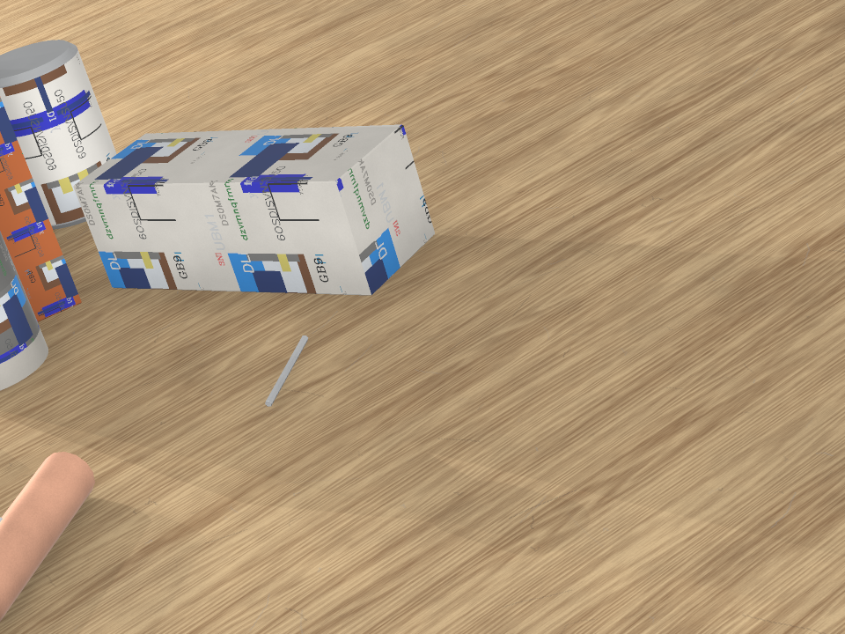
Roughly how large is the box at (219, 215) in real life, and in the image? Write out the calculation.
Physical span ≈ 20.8 cm
Edges: (86, 220), (427, 208)
Span in the image = √((427 - 86)² + (220 - 208)²) = 341 px
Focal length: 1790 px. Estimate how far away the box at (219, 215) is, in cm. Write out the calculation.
Distance = focal length · physical span / span in the image = 1790 · 20.8 / 341 = 109.2 cm
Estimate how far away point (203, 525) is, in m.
0.82
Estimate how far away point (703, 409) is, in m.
0.79
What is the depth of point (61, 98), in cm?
117.4
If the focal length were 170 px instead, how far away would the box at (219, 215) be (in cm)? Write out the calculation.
Distance = focal length · physical span / span in the image = 170 · 20.8 / 341 = 10.4 cm
